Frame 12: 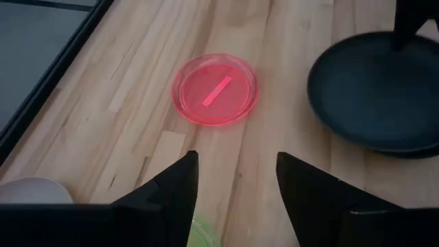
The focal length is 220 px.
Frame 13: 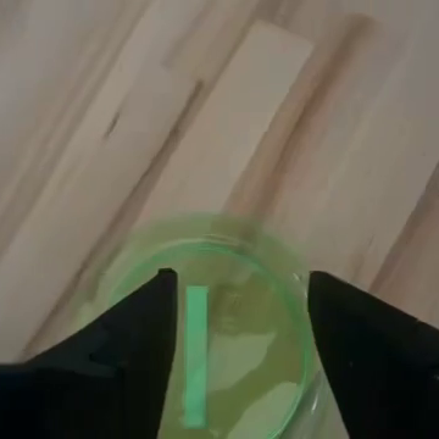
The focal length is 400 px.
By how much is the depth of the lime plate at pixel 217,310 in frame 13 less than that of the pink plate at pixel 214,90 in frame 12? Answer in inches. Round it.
7 inches.
